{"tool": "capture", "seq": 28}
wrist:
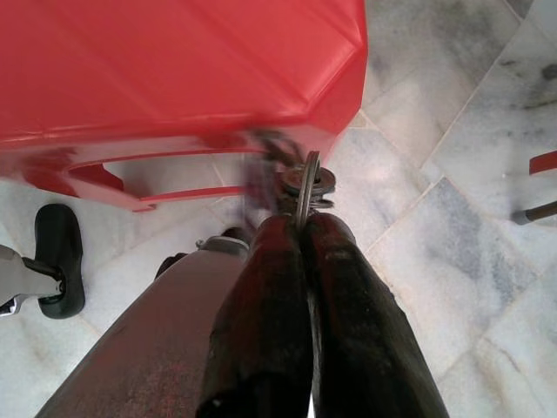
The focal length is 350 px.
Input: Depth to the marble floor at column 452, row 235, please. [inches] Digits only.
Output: 25.8
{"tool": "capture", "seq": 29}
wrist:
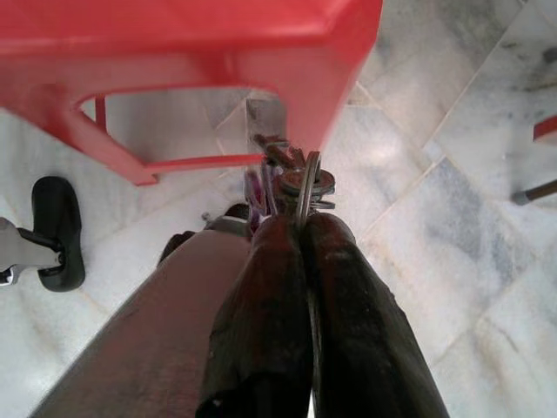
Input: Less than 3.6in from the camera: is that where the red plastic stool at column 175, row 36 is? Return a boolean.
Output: False
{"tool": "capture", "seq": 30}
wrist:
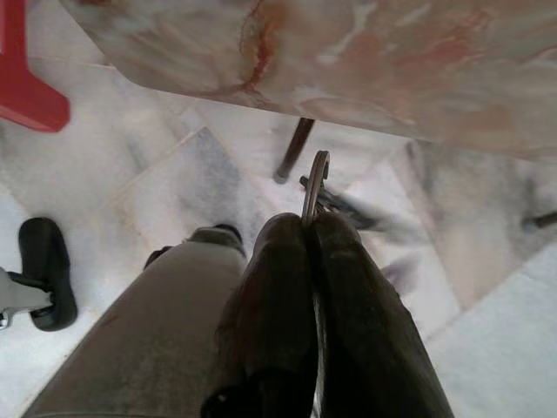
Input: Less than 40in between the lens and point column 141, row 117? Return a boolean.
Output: True
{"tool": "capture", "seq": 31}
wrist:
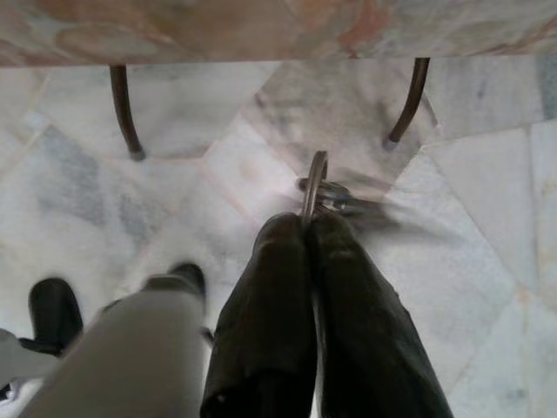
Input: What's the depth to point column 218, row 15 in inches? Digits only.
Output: 13.3
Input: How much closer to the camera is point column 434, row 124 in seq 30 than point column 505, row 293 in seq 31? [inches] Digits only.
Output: 14.1
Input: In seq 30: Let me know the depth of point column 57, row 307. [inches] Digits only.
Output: 23.2
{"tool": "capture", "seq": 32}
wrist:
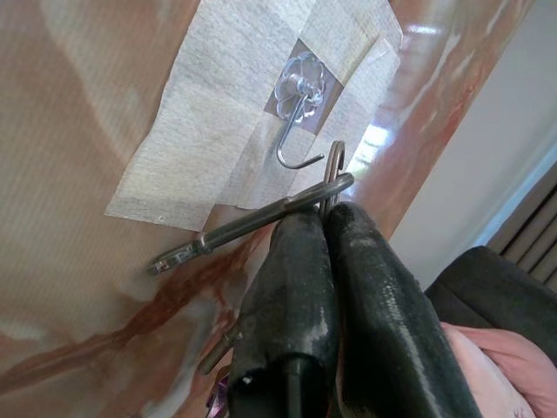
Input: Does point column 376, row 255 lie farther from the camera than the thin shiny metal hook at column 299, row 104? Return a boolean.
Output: False
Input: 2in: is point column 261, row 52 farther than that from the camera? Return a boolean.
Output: True
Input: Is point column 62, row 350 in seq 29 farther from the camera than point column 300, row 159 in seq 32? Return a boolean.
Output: True
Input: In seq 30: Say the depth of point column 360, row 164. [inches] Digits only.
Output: 25.6
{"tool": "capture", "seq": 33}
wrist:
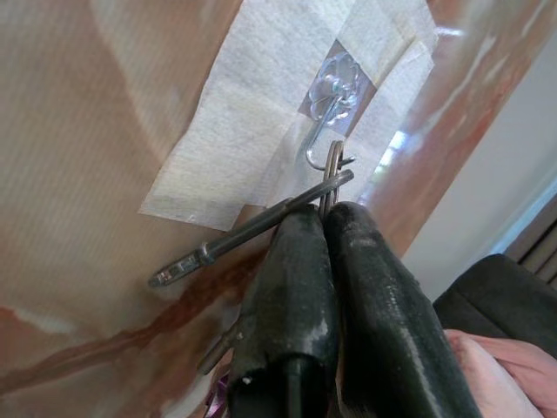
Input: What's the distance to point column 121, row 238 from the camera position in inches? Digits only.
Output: 3.3
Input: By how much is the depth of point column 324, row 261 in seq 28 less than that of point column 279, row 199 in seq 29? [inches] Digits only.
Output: 2.1
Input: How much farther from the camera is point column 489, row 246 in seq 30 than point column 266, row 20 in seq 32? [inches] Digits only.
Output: 22.5
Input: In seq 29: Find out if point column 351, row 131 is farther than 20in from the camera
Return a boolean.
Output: True
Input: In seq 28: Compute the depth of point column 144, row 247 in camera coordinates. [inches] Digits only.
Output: 24.5
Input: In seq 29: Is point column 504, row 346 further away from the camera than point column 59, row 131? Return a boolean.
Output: True
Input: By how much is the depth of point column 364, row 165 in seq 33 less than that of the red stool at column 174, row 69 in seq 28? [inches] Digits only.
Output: 1.7
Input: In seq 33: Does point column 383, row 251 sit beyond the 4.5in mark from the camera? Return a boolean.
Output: False
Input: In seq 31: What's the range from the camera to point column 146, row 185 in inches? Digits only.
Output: 24.9
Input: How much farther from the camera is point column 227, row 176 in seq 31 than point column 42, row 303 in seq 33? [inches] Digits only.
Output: 22.5
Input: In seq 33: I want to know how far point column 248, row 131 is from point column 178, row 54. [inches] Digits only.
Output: 1.1
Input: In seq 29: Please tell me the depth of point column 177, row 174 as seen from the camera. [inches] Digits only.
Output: 24.5
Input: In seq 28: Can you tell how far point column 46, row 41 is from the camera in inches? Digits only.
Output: 7.4
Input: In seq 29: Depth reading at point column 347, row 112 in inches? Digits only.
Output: 25.3
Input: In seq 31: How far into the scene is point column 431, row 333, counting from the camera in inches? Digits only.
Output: 26.8
